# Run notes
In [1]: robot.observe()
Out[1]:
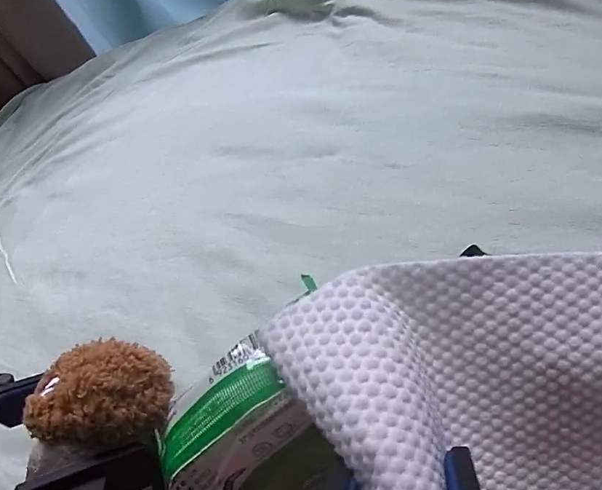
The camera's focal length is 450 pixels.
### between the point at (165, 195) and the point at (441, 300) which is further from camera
point at (165, 195)

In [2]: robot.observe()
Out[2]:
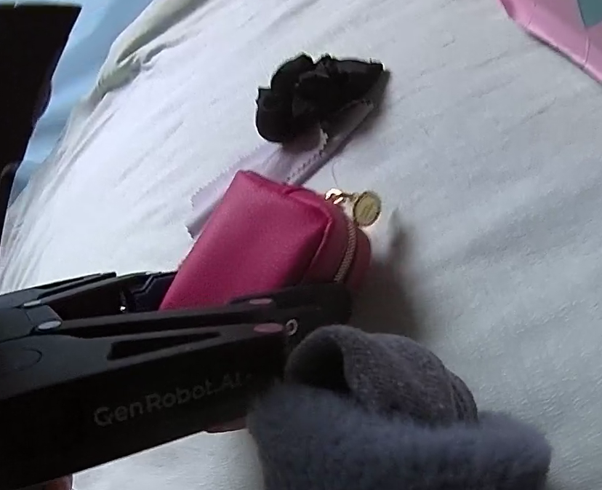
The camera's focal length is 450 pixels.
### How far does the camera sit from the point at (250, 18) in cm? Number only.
41.0

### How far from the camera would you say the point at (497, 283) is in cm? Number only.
15.8

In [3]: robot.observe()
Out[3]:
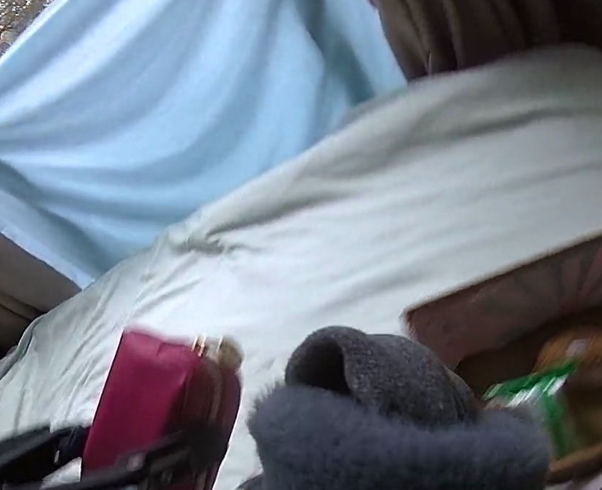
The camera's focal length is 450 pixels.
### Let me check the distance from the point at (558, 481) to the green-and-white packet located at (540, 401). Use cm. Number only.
7.3

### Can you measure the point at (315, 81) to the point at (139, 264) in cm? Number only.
58.5

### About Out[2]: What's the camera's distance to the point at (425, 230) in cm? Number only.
18.8

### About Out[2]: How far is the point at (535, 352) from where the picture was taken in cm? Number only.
13.7

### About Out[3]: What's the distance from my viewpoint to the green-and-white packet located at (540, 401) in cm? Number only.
29.0

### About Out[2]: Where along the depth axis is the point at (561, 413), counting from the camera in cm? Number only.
12.1

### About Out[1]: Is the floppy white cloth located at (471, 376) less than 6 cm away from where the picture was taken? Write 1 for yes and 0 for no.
0

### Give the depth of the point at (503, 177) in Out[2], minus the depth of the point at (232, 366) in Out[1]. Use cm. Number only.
4.1

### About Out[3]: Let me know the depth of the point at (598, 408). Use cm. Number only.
31.0

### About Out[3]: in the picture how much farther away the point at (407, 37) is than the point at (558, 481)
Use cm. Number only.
51.5

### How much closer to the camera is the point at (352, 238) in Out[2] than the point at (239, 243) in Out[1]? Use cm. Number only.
6.6

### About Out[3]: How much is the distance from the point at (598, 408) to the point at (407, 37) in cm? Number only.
68.7

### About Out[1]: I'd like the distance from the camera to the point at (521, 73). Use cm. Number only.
26.4

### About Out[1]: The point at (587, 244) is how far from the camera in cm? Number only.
16.4

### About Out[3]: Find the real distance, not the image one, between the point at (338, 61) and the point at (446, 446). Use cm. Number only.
105.5

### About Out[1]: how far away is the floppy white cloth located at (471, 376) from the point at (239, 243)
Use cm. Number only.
15.4

